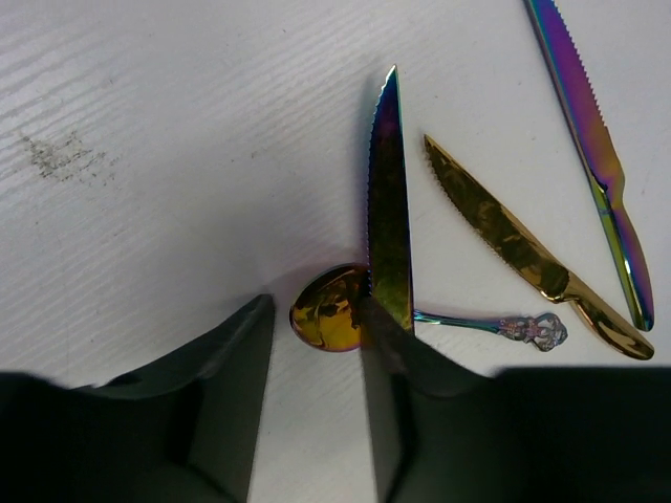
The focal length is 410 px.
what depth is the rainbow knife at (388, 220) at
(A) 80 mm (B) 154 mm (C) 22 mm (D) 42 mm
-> B
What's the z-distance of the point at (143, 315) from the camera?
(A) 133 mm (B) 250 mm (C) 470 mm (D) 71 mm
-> A
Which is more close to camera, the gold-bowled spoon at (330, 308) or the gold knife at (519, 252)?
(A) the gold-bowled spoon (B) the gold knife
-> A
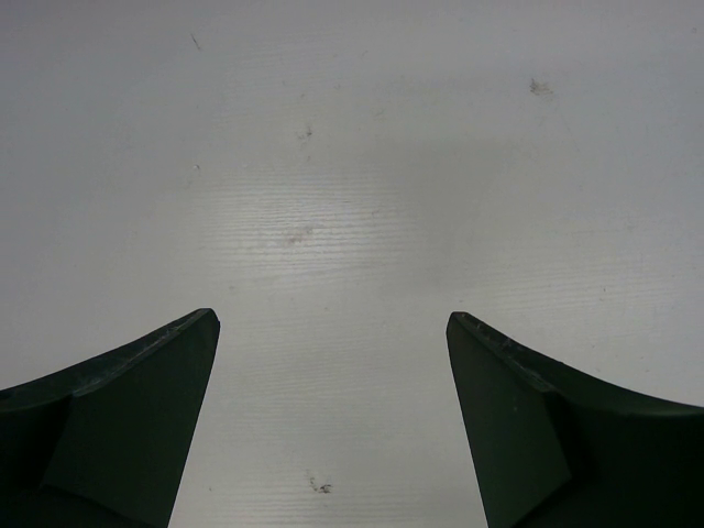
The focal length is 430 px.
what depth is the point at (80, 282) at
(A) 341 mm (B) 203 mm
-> A
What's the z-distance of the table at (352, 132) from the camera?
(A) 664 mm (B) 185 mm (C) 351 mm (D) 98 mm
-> C
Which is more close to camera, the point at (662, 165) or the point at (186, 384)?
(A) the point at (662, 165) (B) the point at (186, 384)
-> B
